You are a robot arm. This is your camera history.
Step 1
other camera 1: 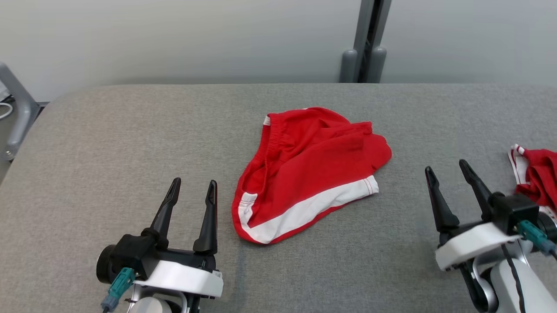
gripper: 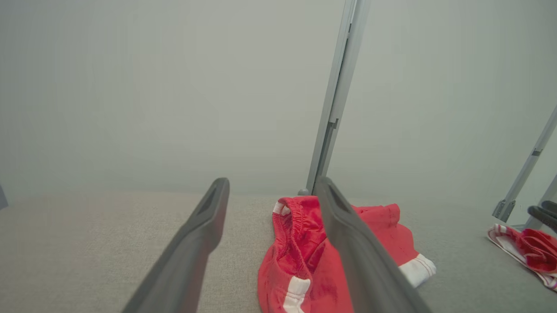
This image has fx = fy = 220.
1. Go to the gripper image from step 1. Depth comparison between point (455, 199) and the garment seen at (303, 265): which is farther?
Point (455, 199)
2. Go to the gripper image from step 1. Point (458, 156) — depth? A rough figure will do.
34 inches
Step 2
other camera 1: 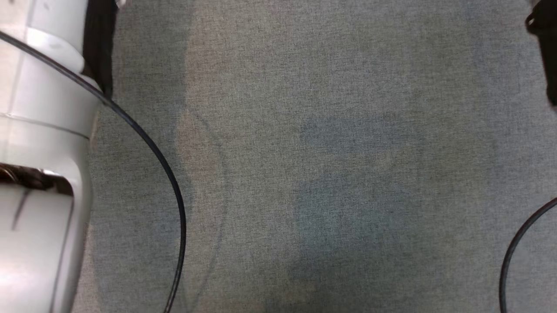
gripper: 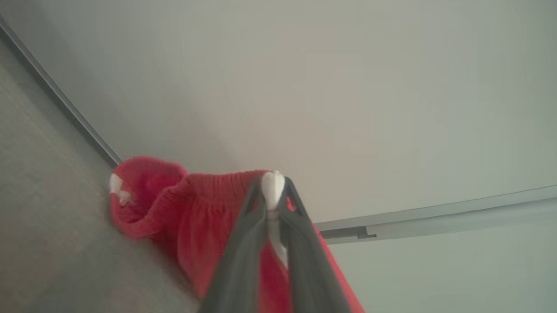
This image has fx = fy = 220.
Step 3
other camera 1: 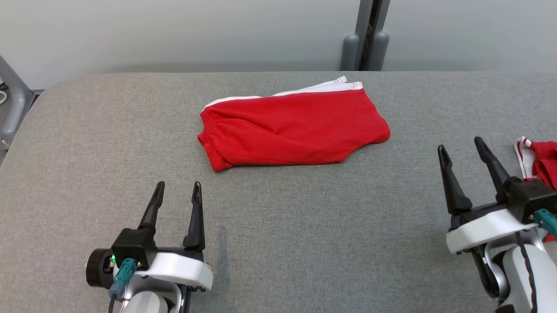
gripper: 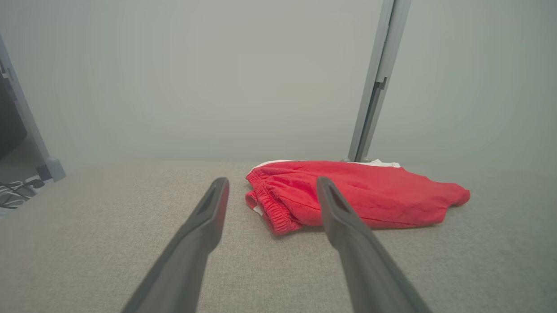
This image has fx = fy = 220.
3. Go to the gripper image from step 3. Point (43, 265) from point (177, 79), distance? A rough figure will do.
20 inches
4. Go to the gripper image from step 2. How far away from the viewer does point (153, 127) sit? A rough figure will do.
15 inches
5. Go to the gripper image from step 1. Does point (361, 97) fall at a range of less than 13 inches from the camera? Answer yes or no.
No
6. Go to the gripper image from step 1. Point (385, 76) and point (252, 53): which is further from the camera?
Point (385, 76)
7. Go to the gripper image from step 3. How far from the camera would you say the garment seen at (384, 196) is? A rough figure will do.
10 inches
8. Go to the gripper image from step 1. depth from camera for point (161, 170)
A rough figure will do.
26 inches
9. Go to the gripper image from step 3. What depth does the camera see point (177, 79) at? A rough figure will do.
24 inches
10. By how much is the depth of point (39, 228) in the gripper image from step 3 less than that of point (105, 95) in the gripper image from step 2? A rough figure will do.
4 inches
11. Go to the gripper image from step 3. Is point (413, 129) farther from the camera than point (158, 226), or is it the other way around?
Point (413, 129)
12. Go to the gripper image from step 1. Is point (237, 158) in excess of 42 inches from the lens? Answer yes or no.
No
